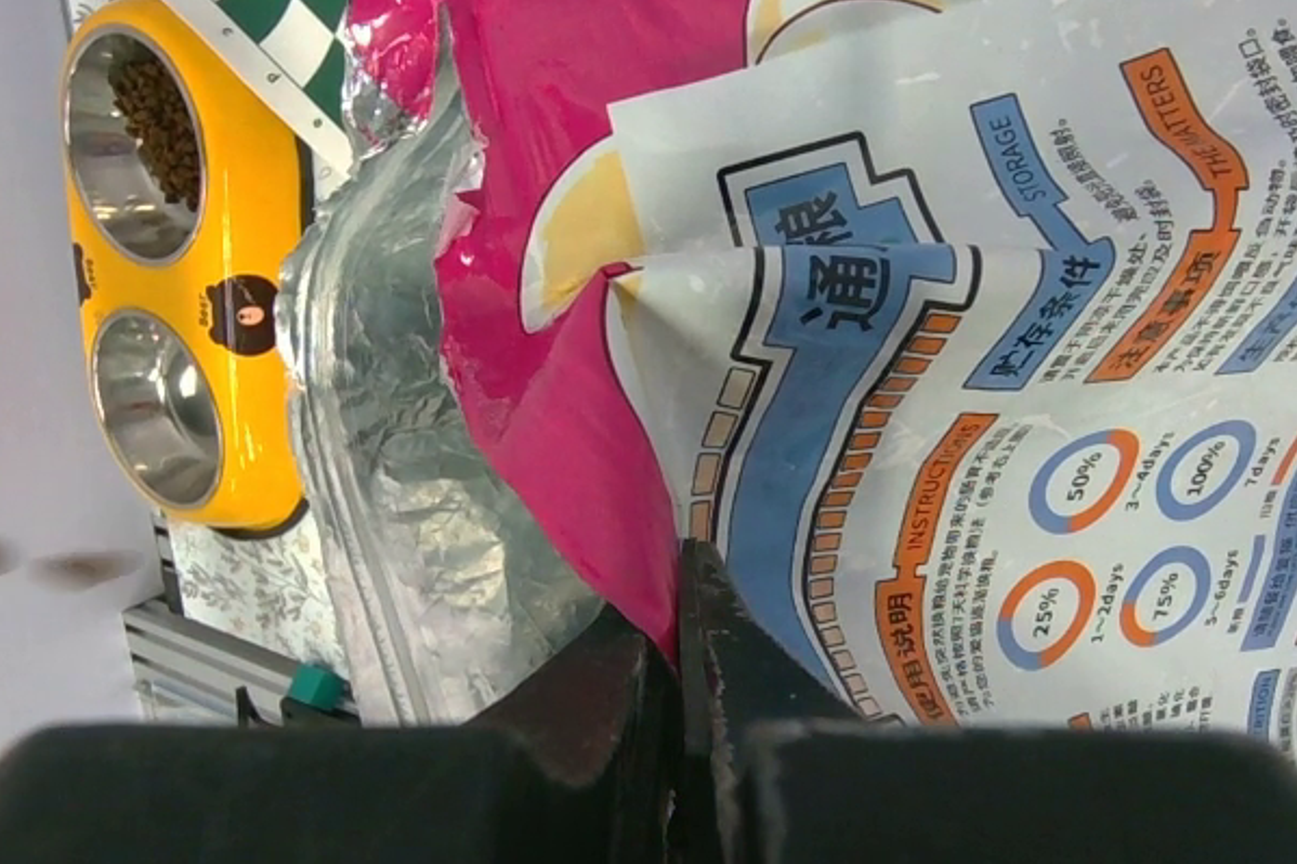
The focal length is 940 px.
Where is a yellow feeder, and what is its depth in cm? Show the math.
Position in the image: (178, 256)
Edges: (179, 20), (206, 524)
Apparent span = √((206 - 179)² + (524 - 20)²) = 505 px
Physical span ≈ 32.1 cm
Depth = focal length × physical span / apparent span = 940 × 32.1 / 505 = 59.8 cm
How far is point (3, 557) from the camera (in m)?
0.73
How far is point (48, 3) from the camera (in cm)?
69.2
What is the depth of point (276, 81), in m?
0.54
